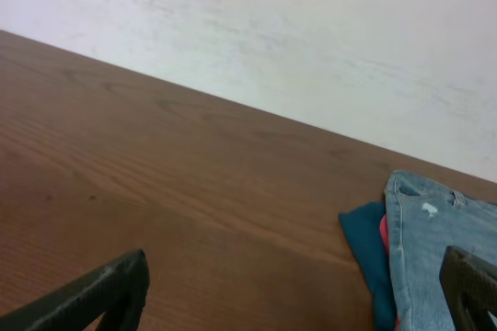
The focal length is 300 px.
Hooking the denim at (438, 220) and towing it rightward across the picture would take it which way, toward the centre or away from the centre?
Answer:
Away from the centre.
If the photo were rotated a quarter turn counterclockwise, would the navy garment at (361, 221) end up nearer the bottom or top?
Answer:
Top.
